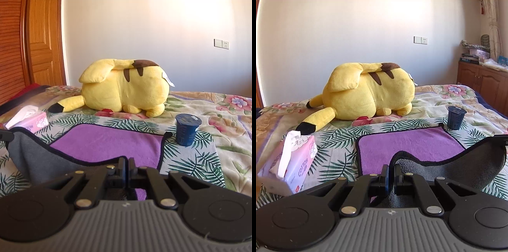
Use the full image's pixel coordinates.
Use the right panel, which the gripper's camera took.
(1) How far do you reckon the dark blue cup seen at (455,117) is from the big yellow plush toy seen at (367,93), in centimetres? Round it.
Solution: 31 centimeters
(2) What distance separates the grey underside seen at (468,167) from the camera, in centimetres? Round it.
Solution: 18 centimeters
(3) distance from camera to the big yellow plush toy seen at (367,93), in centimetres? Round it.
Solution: 52 centimeters
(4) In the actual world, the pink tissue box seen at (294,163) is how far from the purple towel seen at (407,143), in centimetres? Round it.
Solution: 27 centimeters
